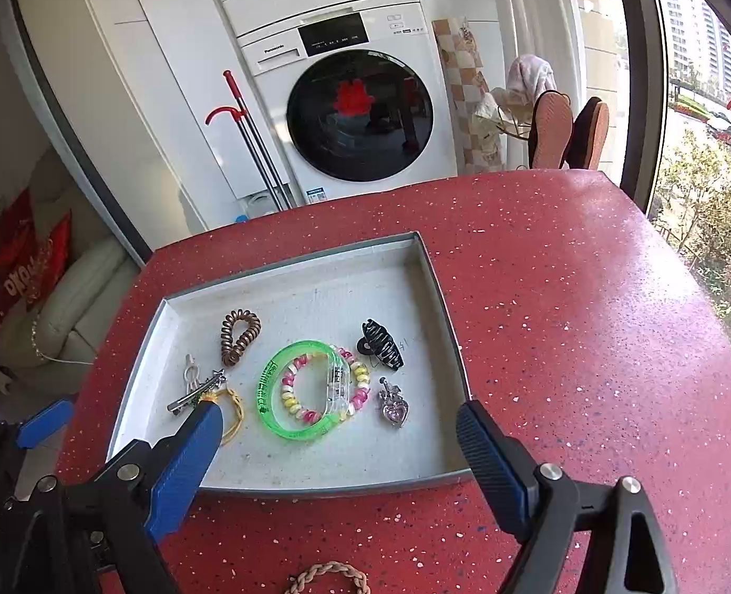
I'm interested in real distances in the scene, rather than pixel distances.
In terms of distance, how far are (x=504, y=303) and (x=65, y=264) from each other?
1.546 meters

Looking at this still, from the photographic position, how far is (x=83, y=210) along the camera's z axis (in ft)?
3.098

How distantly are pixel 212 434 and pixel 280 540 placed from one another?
13.5 cm

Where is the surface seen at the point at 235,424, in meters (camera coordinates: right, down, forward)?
(-0.101, 0.099, 0.224)

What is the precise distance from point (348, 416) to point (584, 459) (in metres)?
0.171

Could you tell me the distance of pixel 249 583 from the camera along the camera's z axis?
141 mm

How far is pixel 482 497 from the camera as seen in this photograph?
0.162 m

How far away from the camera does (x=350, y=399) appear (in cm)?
22.2

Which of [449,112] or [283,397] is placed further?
[449,112]

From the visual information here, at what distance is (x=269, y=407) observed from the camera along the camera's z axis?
0.227m

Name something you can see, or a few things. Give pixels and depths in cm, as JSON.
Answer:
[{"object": "tray", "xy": [443, 477], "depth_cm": 14.7}]

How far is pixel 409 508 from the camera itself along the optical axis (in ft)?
0.550

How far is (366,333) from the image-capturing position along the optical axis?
224 millimetres

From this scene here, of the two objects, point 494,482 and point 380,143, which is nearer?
point 494,482

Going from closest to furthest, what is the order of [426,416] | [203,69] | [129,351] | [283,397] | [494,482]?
[494,482] < [426,416] < [283,397] < [129,351] < [203,69]

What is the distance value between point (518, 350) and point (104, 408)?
43.9 centimetres

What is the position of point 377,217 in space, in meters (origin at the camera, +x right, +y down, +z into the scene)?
(0.015, -0.097, 0.388)

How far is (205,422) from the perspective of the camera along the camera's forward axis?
0.088 metres
